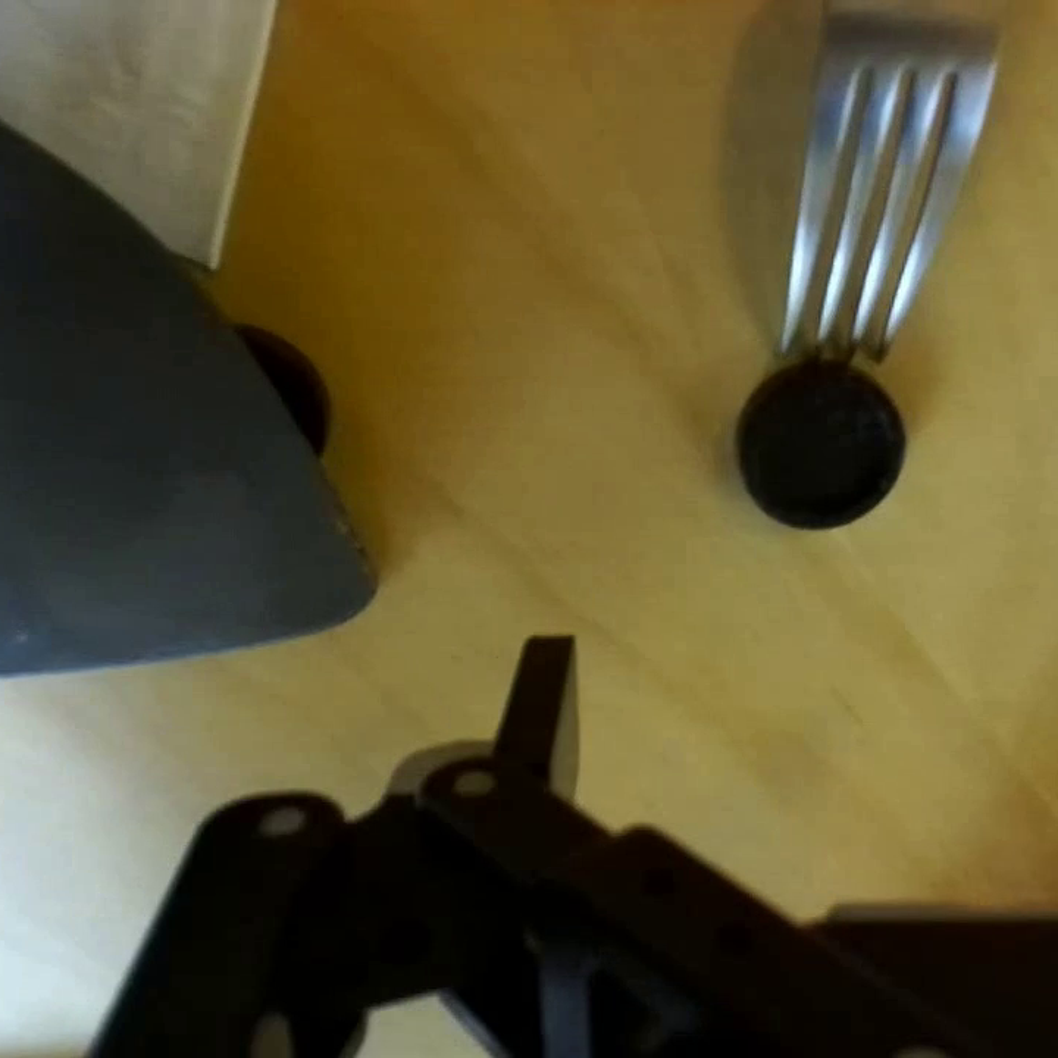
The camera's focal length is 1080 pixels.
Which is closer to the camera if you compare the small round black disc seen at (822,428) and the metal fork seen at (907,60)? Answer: the metal fork
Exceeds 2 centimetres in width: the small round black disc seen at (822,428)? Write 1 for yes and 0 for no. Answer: 1
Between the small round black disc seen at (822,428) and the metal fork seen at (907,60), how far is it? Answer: 2.5 inches
